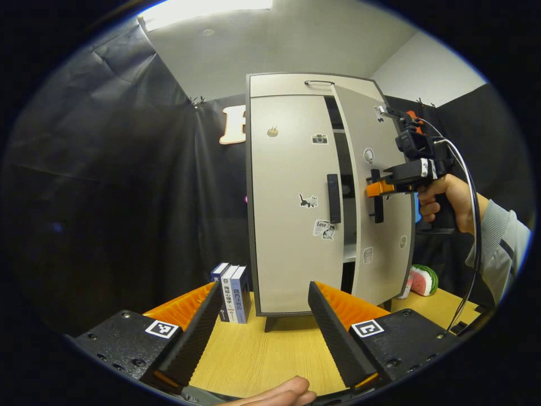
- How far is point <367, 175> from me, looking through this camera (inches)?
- Estimated at 14.6 inches.
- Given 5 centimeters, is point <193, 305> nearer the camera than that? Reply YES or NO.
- NO
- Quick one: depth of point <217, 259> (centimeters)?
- Estimated at 96.4 centimeters.
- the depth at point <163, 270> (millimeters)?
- It's 615 millimeters away.
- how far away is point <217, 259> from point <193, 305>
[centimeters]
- About 94.7 centimeters.
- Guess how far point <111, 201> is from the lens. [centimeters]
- 37.0 centimeters or so.
